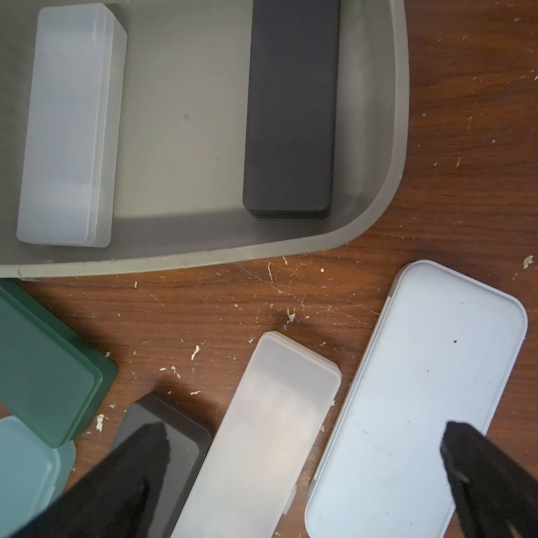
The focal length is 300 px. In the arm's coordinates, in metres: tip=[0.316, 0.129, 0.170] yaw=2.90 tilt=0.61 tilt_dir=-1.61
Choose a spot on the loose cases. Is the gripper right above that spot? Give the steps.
Loose cases: pixel (417, 373)
Going straight down, the gripper lands at: (313, 368)
Offset right in the picture ~ 0.071 m
Offset up in the picture ~ 0.000 m
Picture right, in the arm's axes = (cos(yaw), sin(yaw)) = (cos(2.90), sin(2.90)) = (-0.971, 0.239)
Picture up, in the arm's axes = (-sin(yaw), cos(yaw)) = (-0.239, -0.971)
Move = offset right * picture right + offset up * picture up = 0.071 * (-0.971, 0.239) + 0.000 * (-0.239, -0.971) = (-0.069, 0.017) m
New position = tip + move = (0.316, 0.129) + (-0.069, 0.017) = (0.247, 0.146) m
Distance to move = sqrt((-0.069)**2 + 0.017**2) = 0.071 m
Lined up (within 0.02 m)? 0.071 >= 0.02, so no
